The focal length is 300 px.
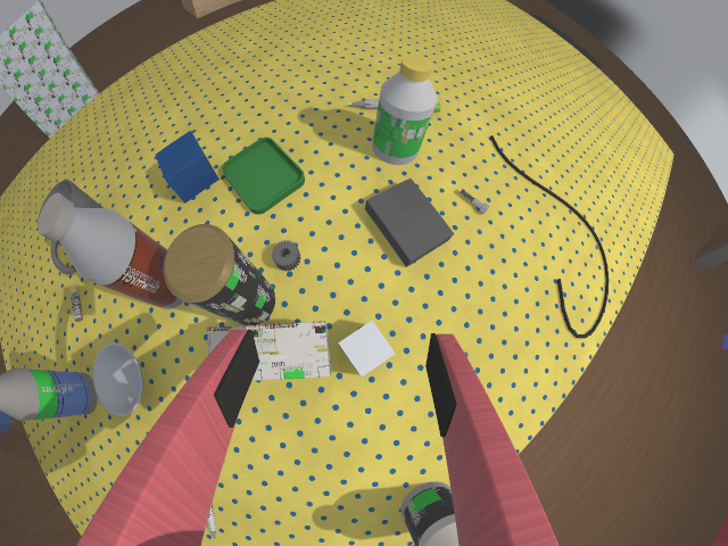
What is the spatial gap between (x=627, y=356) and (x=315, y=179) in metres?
1.542

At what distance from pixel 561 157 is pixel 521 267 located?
237 mm

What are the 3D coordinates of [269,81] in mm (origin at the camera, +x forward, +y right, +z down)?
(388, -150, -303)

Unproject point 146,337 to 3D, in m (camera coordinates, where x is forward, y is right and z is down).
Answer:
(0.271, -0.248, 0.073)

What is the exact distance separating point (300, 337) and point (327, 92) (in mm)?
352

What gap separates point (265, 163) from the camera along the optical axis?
0.338m

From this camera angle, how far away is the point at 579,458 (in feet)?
2.778

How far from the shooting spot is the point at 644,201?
397mm

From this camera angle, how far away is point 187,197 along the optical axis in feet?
1.028

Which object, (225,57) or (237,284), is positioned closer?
(237,284)

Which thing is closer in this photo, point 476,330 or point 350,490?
point 350,490

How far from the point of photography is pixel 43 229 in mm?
112

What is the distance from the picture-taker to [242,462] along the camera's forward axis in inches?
9.67

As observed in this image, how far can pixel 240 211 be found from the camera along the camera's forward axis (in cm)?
32.1

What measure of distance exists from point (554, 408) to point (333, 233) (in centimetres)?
33.6

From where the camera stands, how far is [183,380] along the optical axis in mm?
264

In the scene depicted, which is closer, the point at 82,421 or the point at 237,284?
the point at 237,284
